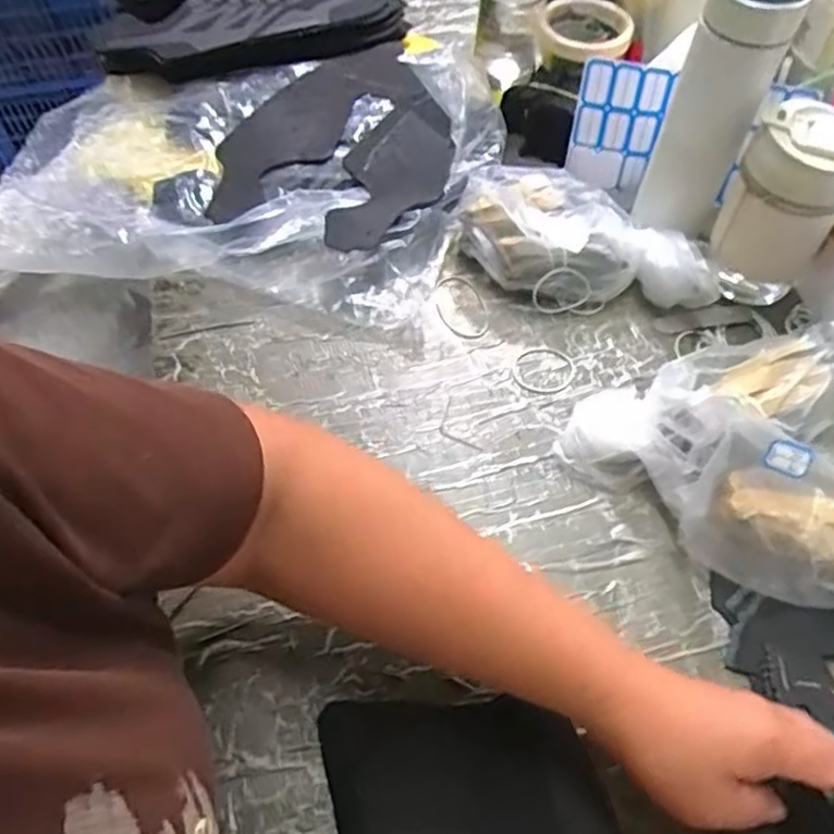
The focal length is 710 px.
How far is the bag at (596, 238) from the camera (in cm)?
61.0
